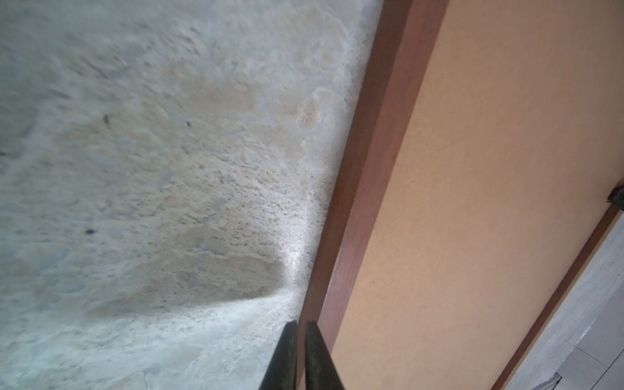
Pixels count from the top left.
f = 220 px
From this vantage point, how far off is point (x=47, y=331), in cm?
~7.4 centimeters
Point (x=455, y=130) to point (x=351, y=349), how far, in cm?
~13.4 centimeters
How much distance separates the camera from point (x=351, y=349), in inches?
~5.5 inches
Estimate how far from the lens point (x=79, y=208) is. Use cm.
~6.6 centimeters
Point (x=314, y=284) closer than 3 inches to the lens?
No
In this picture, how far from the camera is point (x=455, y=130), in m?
~0.111 meters
